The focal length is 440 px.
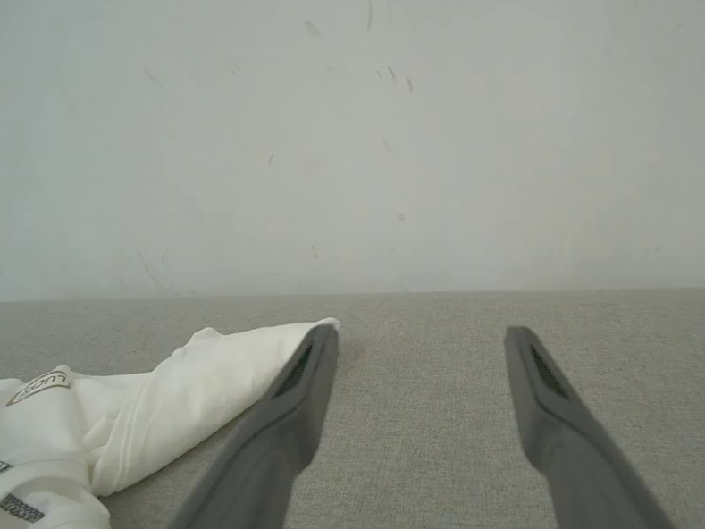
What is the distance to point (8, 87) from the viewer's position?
61.2cm

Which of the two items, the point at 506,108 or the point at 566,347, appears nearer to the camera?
the point at 566,347

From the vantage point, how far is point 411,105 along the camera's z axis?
0.494 metres

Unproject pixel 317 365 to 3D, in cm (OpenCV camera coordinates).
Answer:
(-0.7, 2.2, 9.9)

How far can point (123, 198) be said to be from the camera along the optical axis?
2.143 ft

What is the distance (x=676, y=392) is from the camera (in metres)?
0.274

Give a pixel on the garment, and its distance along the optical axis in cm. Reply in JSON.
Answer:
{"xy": [78, 435], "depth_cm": 28.9}

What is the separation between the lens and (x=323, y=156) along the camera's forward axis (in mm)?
549

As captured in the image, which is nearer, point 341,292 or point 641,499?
point 641,499

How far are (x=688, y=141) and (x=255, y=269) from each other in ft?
1.857

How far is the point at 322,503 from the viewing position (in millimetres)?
246

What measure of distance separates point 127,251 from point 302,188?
0.299 meters

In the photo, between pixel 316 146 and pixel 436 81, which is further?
pixel 316 146

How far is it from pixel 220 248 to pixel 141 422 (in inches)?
15.39

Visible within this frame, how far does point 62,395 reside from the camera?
312 mm

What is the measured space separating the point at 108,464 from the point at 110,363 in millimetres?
155

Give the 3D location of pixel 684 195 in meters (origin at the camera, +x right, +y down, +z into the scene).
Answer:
(0.383, -0.082, 0.458)

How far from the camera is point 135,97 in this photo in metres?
0.575
